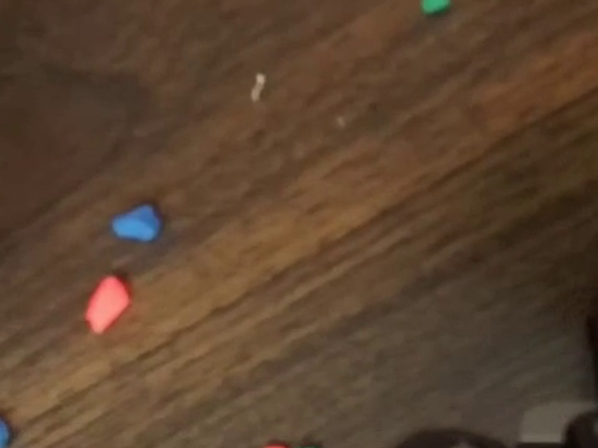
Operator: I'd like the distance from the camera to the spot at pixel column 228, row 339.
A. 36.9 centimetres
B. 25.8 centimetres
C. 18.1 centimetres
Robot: C.
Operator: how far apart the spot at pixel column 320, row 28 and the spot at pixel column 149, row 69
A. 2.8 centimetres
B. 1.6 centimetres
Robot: A.
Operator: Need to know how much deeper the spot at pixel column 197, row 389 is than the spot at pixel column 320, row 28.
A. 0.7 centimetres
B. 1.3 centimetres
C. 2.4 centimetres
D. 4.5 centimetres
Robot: C.
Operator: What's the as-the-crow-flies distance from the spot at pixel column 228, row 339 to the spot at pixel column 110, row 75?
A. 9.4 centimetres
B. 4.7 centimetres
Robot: B.
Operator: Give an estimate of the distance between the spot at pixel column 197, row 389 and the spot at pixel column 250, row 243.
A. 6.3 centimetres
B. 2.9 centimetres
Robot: B.
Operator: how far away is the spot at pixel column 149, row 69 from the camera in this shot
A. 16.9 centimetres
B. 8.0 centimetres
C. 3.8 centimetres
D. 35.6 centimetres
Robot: A.
